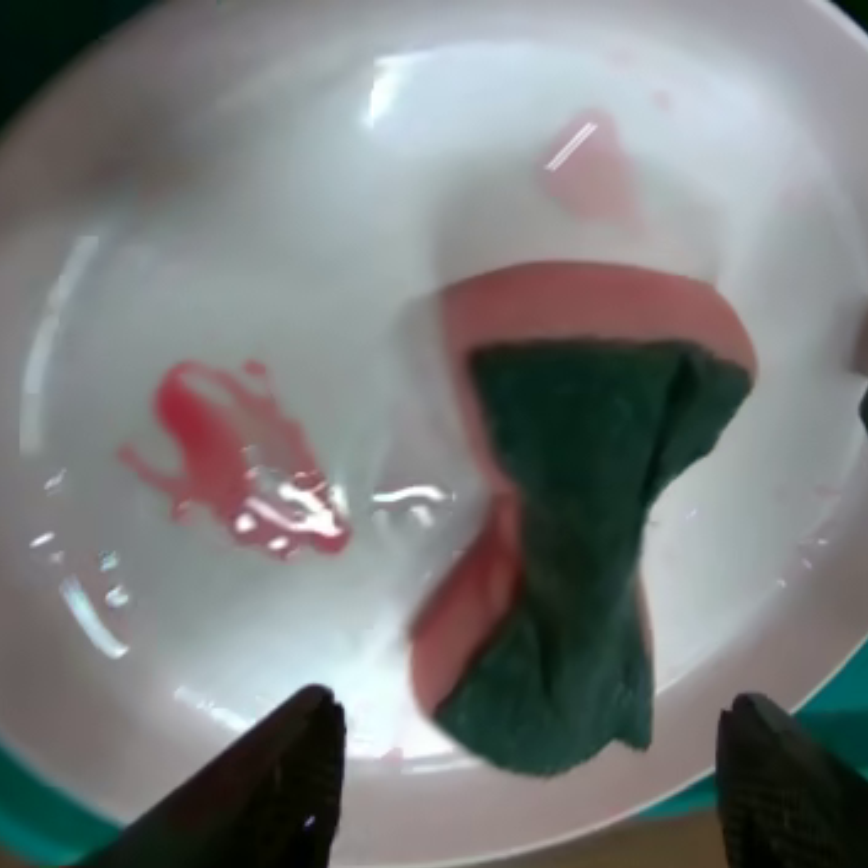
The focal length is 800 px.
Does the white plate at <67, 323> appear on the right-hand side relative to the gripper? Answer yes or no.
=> No
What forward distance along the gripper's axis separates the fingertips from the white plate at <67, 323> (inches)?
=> About 1.7 inches, forward only.
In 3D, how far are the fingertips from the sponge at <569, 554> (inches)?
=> It's 1.5 inches.
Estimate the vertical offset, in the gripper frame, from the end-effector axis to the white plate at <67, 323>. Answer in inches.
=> You'd move 1.4 inches up.
